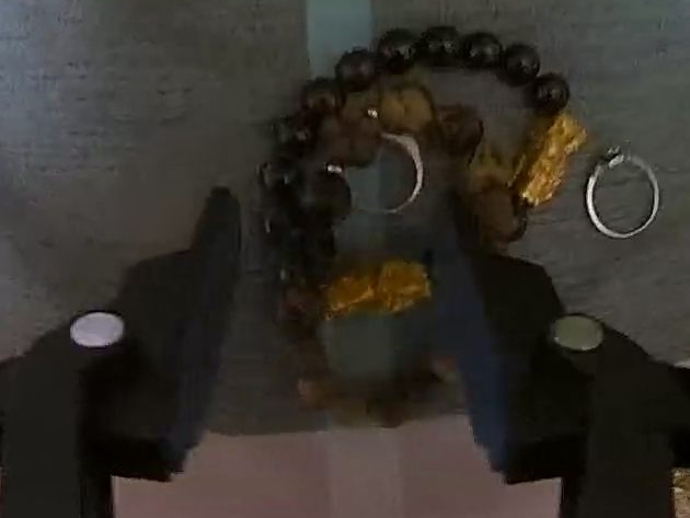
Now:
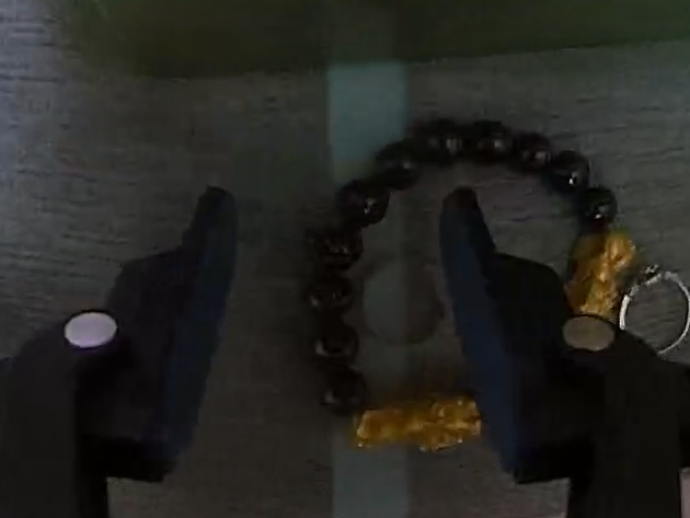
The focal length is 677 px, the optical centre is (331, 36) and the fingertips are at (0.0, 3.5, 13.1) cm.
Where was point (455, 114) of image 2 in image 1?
[416, 18]
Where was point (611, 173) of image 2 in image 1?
[564, 65]
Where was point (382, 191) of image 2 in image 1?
[342, 91]
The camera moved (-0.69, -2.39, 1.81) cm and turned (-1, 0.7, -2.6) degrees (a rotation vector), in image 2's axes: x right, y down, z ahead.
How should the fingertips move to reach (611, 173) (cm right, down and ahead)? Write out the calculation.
Match in image 1: (564, 65)
Lens distortion: too large to triangulate
Depth by eye ≈ 13.9 cm
Right of the camera ≈ 6.2 cm
Down from the camera ≈ 3.0 cm
Offset = (right, down, depth) - fingertips = (6.2, 3.0, 13.9) - (0.0, 3.5, 13.1) = (6.2, -0.5, 0.8) cm
Is that point where the fingertips would close? no
